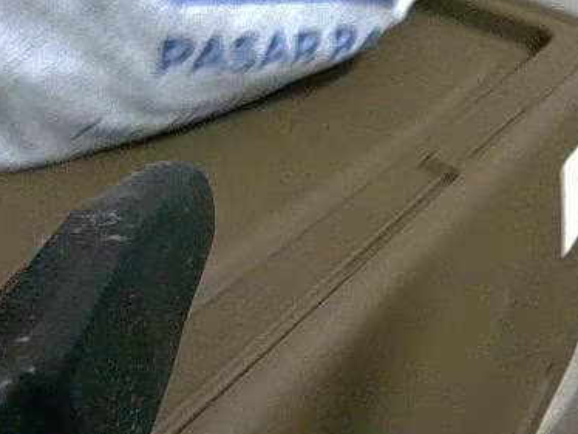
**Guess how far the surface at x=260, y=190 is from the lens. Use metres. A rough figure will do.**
0.22 m.

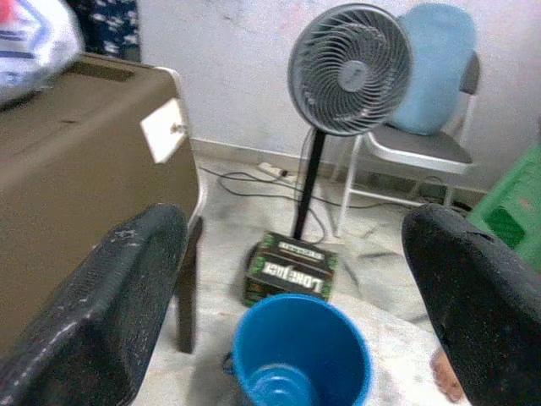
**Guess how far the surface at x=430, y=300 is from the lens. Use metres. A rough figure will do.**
0.09 m.

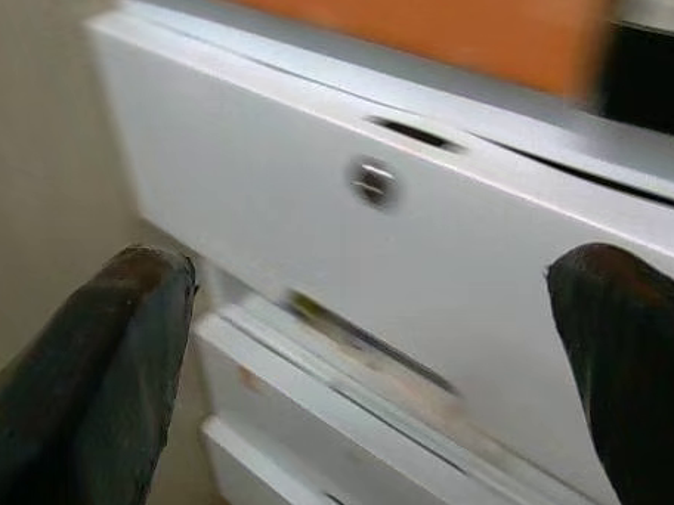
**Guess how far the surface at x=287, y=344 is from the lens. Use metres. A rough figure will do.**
0.46 m.

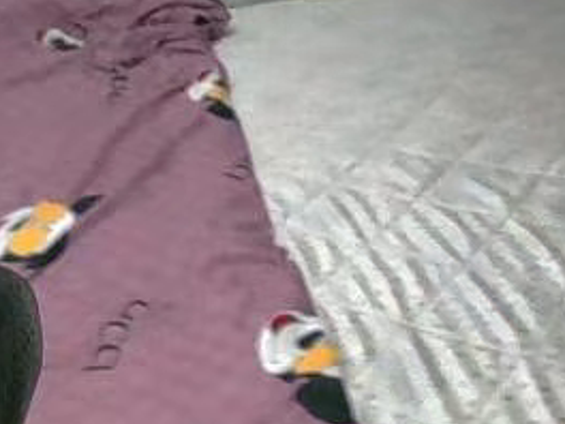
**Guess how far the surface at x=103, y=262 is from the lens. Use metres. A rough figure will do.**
0.76 m.

